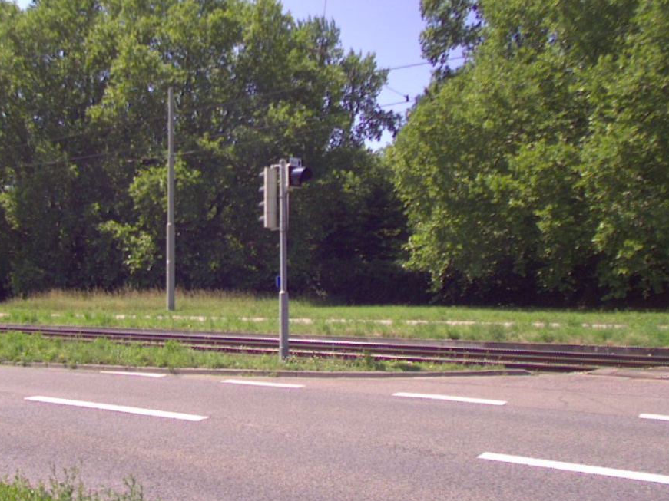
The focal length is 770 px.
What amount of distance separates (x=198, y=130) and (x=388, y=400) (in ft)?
132

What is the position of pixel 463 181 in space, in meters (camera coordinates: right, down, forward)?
(6.24, -3.36, 41.00)

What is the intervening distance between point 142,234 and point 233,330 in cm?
2343

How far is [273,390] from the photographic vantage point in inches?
449

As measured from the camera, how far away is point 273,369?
13396mm

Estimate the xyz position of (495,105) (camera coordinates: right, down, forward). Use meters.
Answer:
(7.61, -6.90, 40.20)

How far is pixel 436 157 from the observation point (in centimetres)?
3995

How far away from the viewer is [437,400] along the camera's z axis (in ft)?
34.5

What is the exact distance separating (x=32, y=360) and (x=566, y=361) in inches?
426

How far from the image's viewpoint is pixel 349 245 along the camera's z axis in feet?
186

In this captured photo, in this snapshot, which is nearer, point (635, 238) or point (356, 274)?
point (635, 238)

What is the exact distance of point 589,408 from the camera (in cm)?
1012

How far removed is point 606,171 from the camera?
124ft

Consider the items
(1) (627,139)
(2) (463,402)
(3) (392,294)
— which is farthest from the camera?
(3) (392,294)

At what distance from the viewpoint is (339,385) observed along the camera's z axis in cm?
1207

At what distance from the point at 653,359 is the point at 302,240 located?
31.6 meters

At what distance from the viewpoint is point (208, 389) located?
38.3 ft

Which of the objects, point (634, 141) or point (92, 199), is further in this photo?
point (92, 199)

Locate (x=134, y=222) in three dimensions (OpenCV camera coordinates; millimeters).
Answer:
(-12469, -1708, 46515)

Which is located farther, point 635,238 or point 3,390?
point 635,238

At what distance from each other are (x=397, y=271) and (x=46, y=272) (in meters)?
22.7

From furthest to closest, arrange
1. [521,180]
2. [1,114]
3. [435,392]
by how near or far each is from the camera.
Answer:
[1,114]
[521,180]
[435,392]

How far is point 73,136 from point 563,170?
2867cm
